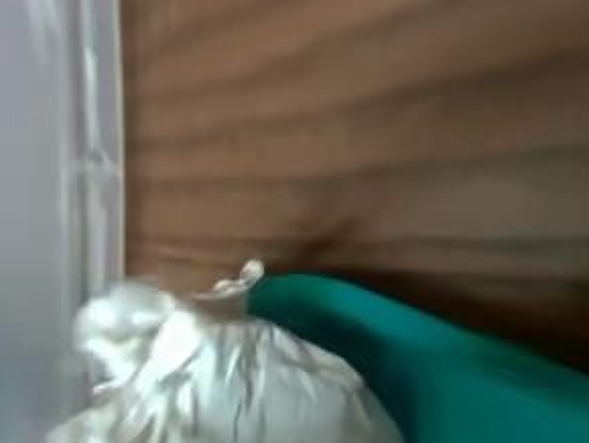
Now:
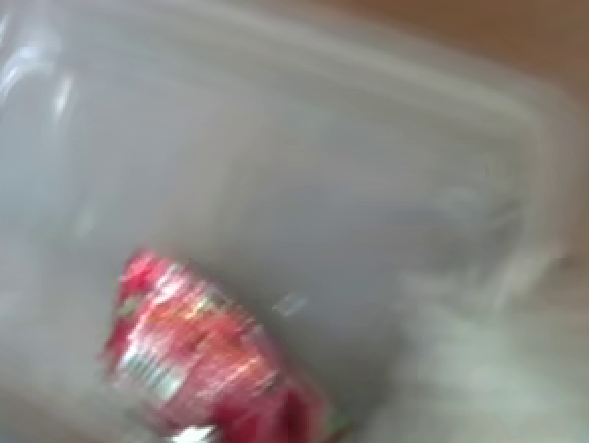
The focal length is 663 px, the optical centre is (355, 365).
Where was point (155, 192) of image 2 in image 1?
out of view
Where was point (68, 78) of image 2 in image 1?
out of view
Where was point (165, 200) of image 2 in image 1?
out of view
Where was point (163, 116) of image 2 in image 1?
out of view
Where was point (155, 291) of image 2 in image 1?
out of view
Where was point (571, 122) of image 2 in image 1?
out of view
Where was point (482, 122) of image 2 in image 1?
out of view
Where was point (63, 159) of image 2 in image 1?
out of view
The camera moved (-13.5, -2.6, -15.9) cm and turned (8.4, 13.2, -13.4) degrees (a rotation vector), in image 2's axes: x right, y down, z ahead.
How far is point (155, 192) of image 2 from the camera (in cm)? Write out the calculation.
Match in image 1: out of view, so can't triangulate
Depth ≈ 33.2 cm
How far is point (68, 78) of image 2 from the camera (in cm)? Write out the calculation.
Match in image 1: out of view, so can't triangulate
Depth ≈ 34.1 cm
